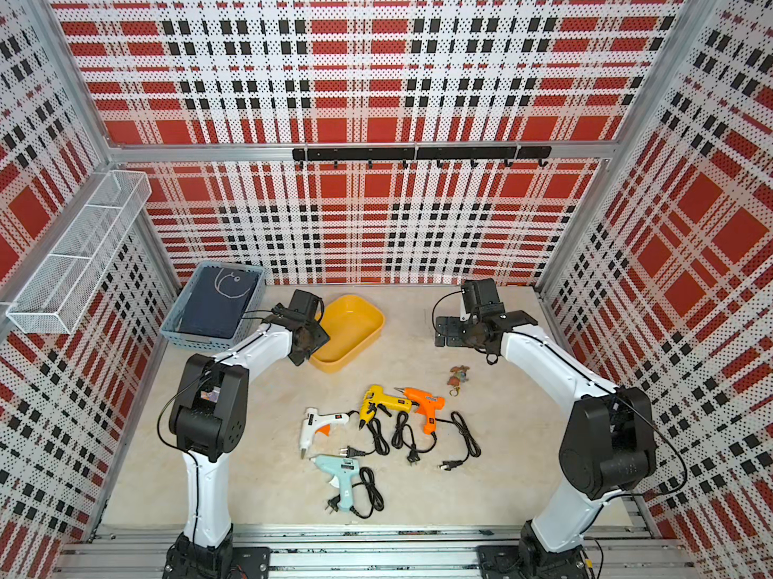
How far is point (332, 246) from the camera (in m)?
1.182
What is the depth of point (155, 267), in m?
1.154
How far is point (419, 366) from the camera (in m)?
1.055
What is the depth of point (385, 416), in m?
0.953
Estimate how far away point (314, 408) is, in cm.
96.4
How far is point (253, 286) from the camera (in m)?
1.123
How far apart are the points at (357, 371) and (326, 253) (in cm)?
38.9
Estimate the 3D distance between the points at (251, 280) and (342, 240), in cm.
29.4
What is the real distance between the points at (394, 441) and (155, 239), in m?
0.863
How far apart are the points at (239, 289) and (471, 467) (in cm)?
76.7
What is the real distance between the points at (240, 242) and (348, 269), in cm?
34.5
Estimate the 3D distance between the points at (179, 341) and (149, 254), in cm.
27.8
